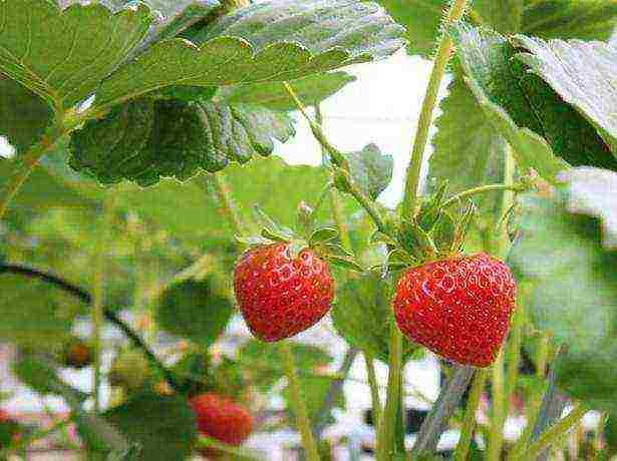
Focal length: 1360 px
Distance, the ripe red strawberry at 457,307 to the green sepal at 463,226? About 0.9 inches
Distance, the point at 553,304 to the strawberry calyx at 303,238? About 5.0 inches
Distance, the point at 594,73 to the point at 302,285? About 3.9 inches
Give me the range from the camera to the ripe red strawberry at 457,307. About 14.1 inches
Can you tell if the green sepal at 463,226 is more than 20 inches away from the camera? No
Give me the depth of the strawberry calyx at 303,238. About 15.7 inches
Which is nearest the camera out of the point at 59,95 and the point at 553,304? The point at 553,304
how far away is the point at 302,285 from the camera in this shot About 15.0 inches
